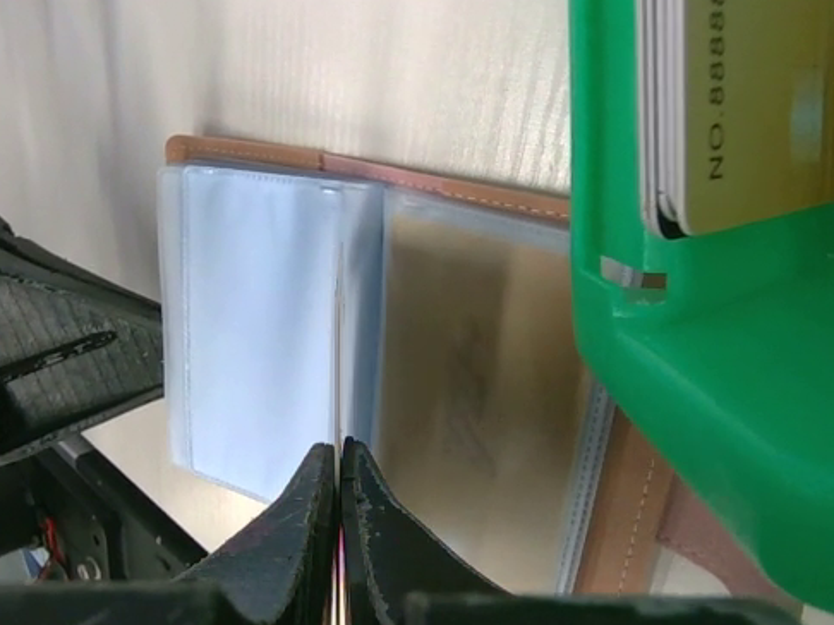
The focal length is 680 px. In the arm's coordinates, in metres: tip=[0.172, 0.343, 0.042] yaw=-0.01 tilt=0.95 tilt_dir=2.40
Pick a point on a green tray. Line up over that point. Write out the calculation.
Green tray: pixel (742, 340)
Spot straight below the gripper: (422, 423)
Gap right in the picture ≈ 0.080 m
Gap up in the picture ≈ 0.045 m
Picture right, in the arm's axes = (cos(yaw), sin(yaw)) = (cos(-0.01), sin(-0.01)) = (1.000, -0.010)
Picture up, in the arm's axes = (-sin(yaw), cos(yaw)) = (0.010, 1.000)
Move = gap right × picture right + gap up × picture up = 0.080 × (1.000, -0.010) + 0.045 × (0.010, 1.000) = (0.080, 0.044) m
New position = tip + move = (0.172, 0.343) + (0.080, 0.044) = (0.252, 0.387) m
Length of the move = √(0.080² + 0.044²) = 0.091 m
Lined up to begin with (within 0.02 m)? 0.091 ≥ 0.02, so no
